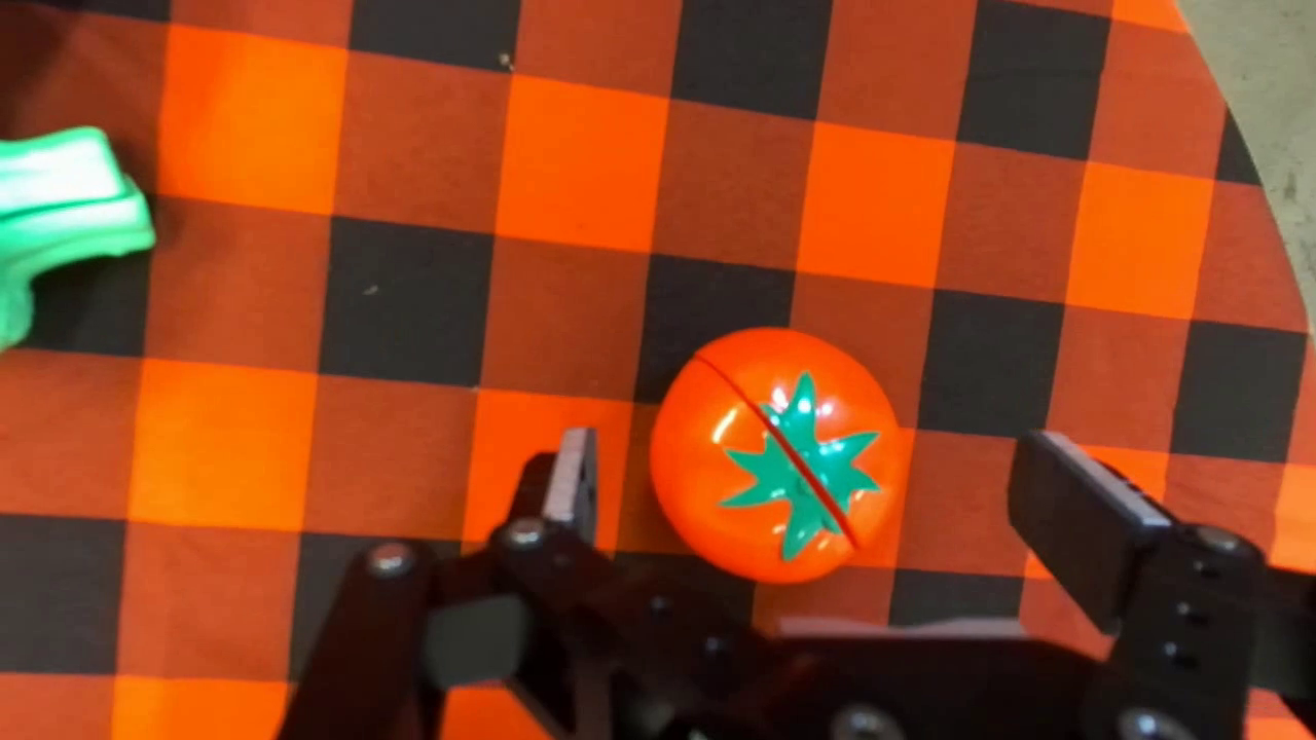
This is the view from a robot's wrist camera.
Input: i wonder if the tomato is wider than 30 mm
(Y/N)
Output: Y.
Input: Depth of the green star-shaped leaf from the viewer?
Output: Maybe 180 mm.
